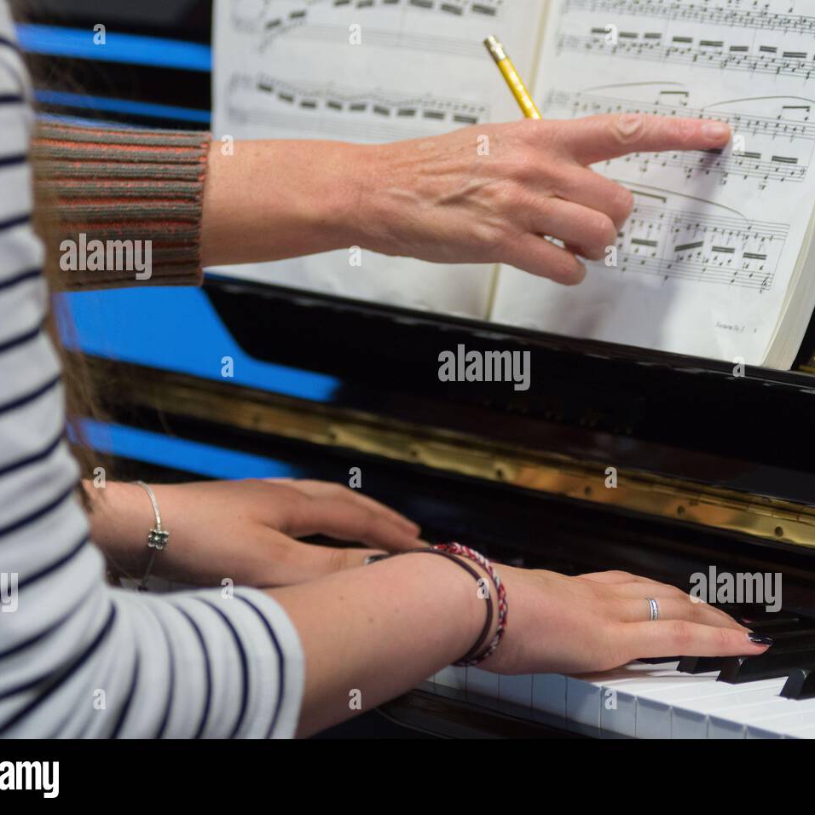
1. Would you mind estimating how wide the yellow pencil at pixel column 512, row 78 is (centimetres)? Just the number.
0.8
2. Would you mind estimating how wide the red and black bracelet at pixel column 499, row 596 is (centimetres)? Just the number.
5.1
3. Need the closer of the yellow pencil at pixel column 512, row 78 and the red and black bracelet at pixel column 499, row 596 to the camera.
red and black bracelet
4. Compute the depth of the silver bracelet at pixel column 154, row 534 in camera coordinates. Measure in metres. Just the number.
0.848
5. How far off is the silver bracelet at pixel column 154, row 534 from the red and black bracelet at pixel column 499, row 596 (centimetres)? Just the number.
22.9
